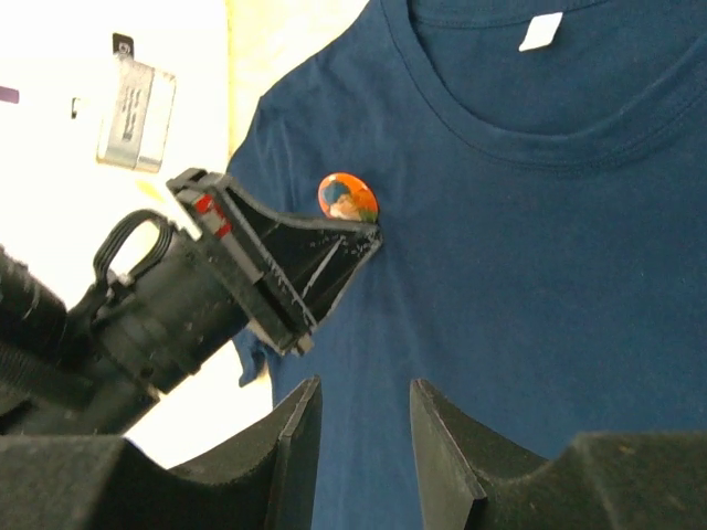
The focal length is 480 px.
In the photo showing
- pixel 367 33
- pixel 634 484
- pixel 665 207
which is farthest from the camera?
pixel 367 33

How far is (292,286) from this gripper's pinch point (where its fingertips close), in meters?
0.122

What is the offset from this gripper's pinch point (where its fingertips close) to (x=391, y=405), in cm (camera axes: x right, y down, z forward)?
(2.2, 5.5, 16.8)

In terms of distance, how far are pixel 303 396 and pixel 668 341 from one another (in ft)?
0.524

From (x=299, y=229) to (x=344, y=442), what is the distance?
0.179 m

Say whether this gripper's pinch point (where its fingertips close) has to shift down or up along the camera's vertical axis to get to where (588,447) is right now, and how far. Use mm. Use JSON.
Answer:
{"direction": "up", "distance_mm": 25}

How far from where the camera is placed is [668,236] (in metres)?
0.187

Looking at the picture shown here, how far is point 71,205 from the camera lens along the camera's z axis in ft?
2.120

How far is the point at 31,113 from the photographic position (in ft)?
1.974

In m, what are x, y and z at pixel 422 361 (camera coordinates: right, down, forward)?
(0.043, 0.059, 0.291)

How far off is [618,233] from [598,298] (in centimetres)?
3.0

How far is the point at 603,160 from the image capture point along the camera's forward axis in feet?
0.667

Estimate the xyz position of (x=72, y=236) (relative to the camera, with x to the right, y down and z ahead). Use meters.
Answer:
(-0.375, -0.037, 0.652)

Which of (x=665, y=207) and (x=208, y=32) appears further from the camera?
(x=208, y=32)

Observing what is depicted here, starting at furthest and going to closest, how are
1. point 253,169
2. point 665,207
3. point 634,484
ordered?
point 253,169 > point 665,207 > point 634,484

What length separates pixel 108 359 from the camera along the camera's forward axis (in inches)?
8.41

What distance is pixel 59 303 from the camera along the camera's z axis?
19.7cm

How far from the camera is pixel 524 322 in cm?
23.9

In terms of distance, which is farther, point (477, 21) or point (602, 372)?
point (477, 21)

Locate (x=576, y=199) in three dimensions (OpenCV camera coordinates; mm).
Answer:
(102, -30, 215)

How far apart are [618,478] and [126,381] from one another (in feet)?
0.734

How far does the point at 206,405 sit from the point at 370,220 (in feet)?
1.138

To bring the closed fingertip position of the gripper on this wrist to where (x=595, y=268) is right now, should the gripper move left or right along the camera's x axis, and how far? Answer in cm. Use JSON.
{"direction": "right", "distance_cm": 10.5}

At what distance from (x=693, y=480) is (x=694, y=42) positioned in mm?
203

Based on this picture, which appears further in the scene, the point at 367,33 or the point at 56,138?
the point at 56,138

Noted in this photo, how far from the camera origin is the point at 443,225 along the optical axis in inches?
10.74

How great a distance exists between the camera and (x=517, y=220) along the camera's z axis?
0.237m
